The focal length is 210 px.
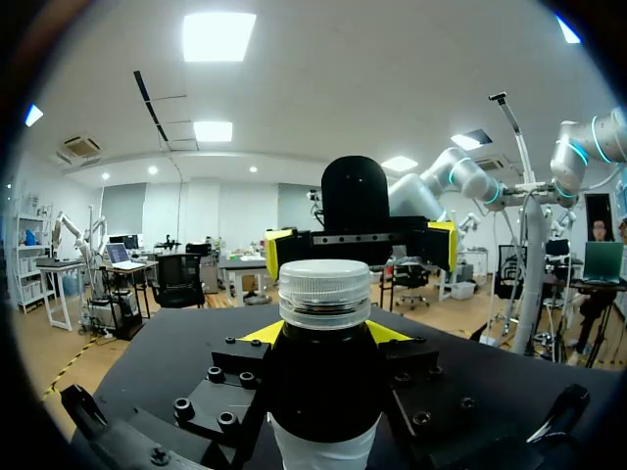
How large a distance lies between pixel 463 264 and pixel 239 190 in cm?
481.5

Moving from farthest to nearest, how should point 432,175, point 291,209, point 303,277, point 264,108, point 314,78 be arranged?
point 291,209, point 264,108, point 314,78, point 432,175, point 303,277

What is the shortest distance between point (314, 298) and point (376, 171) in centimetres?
19.1

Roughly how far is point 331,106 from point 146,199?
2.990 metres

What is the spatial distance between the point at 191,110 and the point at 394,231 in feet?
6.839

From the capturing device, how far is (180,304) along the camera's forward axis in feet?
3.795

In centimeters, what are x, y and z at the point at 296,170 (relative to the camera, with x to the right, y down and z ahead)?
(-37.5, -110.9, 310.8)

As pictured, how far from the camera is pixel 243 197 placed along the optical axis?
10.709ft

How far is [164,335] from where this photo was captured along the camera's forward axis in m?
0.320

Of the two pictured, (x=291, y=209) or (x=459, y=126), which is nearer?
(x=459, y=126)

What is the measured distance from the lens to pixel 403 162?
2.987 m

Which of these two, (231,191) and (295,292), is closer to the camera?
(295,292)

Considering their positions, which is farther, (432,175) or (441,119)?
(441,119)

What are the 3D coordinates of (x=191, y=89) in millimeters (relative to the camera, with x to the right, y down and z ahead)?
(-1048, -1240, 1097)

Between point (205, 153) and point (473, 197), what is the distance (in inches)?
107.98

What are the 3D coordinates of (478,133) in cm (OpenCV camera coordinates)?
(208.6, -142.7, 186.0)

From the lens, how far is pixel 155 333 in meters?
0.316

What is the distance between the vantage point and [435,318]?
2.525 meters

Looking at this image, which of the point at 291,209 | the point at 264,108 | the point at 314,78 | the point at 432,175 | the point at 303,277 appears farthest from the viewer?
the point at 291,209

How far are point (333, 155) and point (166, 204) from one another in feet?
8.870

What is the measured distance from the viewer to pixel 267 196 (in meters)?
3.489

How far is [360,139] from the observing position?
234.7 cm

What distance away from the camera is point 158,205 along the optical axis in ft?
8.197
